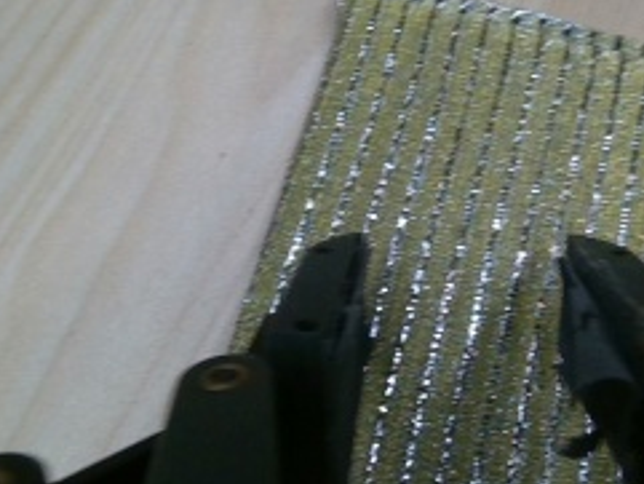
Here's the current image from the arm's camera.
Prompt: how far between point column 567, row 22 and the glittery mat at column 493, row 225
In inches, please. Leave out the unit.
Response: 2.3

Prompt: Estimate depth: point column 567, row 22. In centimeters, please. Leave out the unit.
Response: 14.2

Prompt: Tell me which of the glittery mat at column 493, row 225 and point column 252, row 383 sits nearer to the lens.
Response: point column 252, row 383

